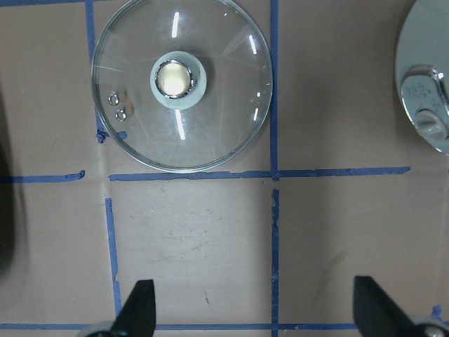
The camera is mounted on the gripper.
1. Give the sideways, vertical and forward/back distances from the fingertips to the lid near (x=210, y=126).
0.034 meters to the left, 0.086 meters up, 0.294 meters forward
